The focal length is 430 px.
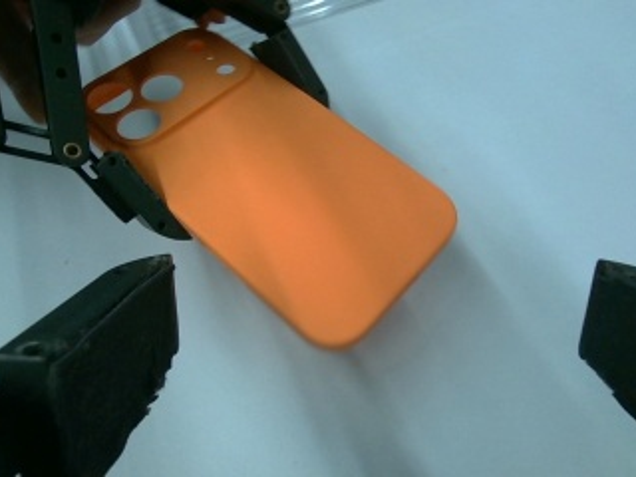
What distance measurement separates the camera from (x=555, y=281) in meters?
0.20

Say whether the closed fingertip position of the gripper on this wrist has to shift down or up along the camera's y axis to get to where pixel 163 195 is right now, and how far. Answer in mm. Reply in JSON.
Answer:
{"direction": "up", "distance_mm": 22}

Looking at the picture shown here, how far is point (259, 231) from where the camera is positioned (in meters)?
0.15

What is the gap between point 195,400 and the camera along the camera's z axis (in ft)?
0.61

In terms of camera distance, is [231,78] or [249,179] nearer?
[249,179]

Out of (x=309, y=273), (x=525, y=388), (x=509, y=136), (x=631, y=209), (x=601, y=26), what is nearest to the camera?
(x=309, y=273)

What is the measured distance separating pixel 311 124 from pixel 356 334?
0.09 m

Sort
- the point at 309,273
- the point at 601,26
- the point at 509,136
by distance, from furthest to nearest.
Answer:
the point at 601,26 > the point at 509,136 > the point at 309,273

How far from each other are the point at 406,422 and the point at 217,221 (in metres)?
0.11

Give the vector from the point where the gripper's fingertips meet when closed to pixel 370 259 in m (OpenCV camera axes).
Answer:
(0.004, 0.000, 0.031)

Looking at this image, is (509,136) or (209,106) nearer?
(209,106)

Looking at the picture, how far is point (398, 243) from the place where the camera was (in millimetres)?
145

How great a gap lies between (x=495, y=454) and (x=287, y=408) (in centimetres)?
8.4

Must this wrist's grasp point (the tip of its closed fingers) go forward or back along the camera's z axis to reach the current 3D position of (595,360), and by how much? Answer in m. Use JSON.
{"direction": "back", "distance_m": 0.028}

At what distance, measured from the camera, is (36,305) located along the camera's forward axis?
21.6cm

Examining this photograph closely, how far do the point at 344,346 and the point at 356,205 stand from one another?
50 millimetres

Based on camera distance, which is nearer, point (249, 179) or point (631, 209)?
point (249, 179)

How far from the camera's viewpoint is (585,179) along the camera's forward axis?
223 millimetres

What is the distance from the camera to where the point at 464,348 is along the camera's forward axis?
18.5 cm

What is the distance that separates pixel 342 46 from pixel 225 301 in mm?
193

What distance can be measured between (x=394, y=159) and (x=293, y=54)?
0.06 m

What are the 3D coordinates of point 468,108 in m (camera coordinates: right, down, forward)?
(0.090, -0.078, 0.256)

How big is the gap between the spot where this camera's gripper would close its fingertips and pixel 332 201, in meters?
0.05

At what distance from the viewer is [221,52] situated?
0.620 feet

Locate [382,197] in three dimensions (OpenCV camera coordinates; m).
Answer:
(0.023, -0.015, 0.154)

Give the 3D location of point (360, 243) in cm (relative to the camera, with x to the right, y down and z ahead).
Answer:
(1.4, 0.2, 14.5)

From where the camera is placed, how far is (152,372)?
0.236 ft
